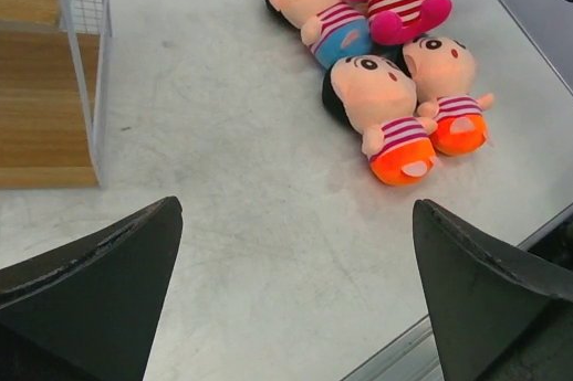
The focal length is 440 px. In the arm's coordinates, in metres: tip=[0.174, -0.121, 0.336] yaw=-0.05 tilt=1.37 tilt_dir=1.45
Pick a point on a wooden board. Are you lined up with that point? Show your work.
Wooden board: at (23, 135)
Going straight down, the gripper lands at: (198, 317)
Gap right in the picture: about -0.195 m
Gap up in the picture: about 0.159 m
Picture right, in the arm's axes = (cos(yaw), sin(yaw)) = (cos(-0.05), sin(-0.05)) = (0.999, -0.050)
Picture up, in the arm's axes = (-sin(yaw), cos(yaw)) = (0.050, 0.999)
Move = gap right * picture right + gap up * picture up = -0.195 * (0.999, -0.050) + 0.159 * (0.050, 0.999) = (-0.187, 0.169) m
New position = tip + move = (0.174, -0.121) + (-0.187, 0.169) = (-0.013, 0.048) m
Length of the move = sqrt((-0.187)^2 + 0.169^2) = 0.252 m
Lined up (within 0.02 m)? 0.252 >= 0.02, so no
